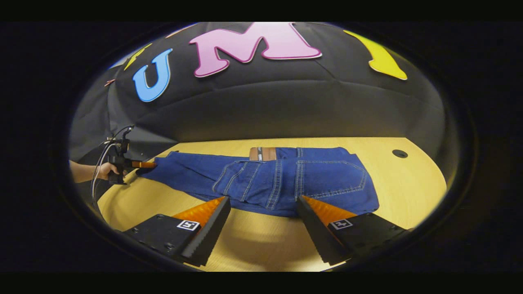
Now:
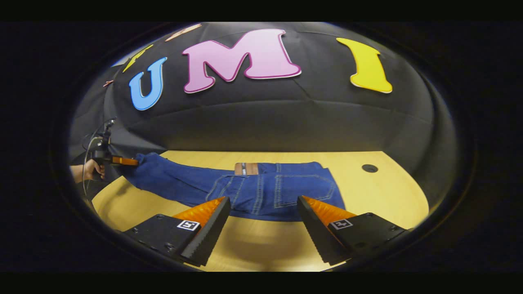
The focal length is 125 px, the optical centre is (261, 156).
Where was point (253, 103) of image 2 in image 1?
[275, 84]
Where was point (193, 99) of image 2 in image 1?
[205, 83]
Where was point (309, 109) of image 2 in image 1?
[334, 91]
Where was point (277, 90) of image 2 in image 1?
[299, 70]
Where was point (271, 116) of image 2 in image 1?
[296, 98]
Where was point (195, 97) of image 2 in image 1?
[208, 81]
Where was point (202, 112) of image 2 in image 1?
[216, 96]
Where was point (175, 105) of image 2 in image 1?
[185, 91]
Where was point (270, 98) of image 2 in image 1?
[293, 78]
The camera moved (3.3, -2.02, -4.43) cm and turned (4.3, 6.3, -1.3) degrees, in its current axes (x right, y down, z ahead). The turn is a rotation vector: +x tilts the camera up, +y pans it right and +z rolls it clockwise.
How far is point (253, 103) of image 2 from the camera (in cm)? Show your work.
In image 1: (275, 84)
Lens distortion: too large to triangulate
Depth by eye ~ 33.1 cm
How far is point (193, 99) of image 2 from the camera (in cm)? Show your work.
In image 1: (205, 83)
Lens distortion: too large to triangulate
Depth by eye ~ 33.1 cm
